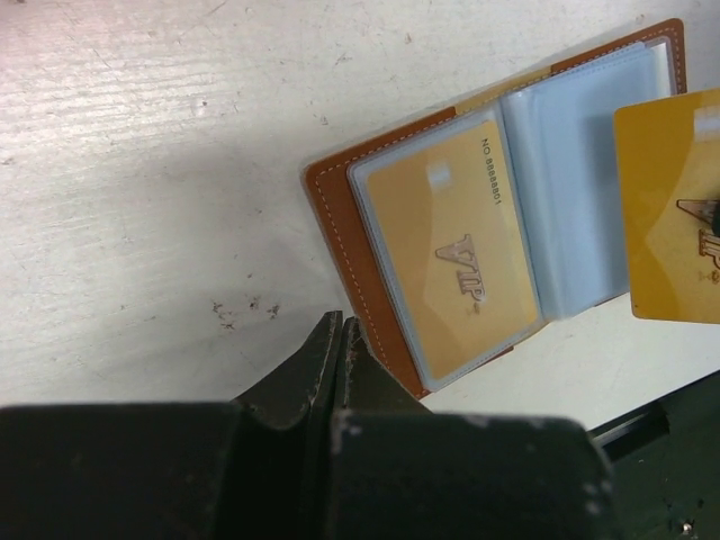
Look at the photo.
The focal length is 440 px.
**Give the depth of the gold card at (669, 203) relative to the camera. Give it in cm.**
15.0

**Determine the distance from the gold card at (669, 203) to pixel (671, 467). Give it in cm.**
20.5

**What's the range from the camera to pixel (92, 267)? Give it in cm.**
12.9

